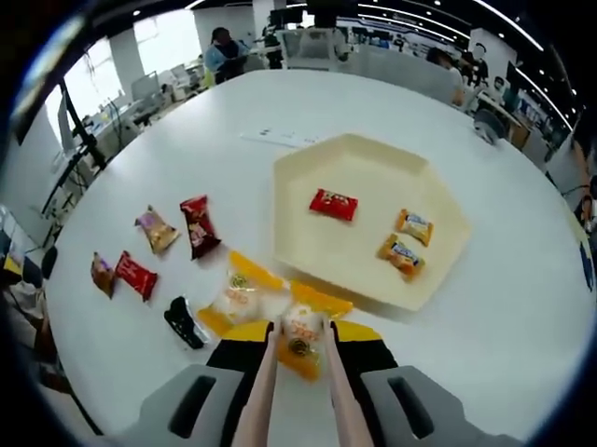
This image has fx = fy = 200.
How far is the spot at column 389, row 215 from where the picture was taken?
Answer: 7.6 inches
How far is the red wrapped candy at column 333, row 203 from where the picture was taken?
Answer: 7.6 inches
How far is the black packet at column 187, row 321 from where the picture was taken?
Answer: 5.4 inches
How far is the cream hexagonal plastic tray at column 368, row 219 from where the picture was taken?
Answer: 7.5 inches
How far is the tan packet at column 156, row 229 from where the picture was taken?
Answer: 7.2 inches
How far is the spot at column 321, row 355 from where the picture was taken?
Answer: 5.0 inches
